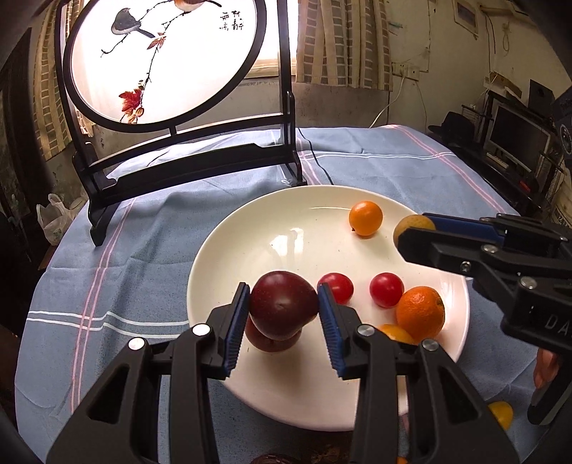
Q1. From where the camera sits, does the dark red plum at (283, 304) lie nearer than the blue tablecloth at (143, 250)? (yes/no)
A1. Yes

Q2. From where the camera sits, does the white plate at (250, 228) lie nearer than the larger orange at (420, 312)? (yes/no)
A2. No

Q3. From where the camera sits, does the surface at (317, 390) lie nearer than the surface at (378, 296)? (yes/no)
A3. Yes

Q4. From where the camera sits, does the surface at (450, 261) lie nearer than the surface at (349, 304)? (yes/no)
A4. Yes

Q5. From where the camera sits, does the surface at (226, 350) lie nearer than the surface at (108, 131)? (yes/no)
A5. Yes

